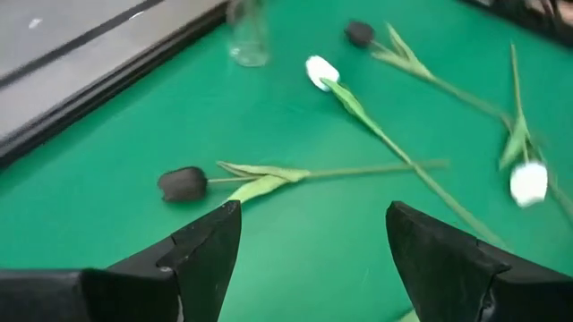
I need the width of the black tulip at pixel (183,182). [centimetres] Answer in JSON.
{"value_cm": 4.7}
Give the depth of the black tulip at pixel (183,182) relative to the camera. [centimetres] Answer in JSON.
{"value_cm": 29.3}
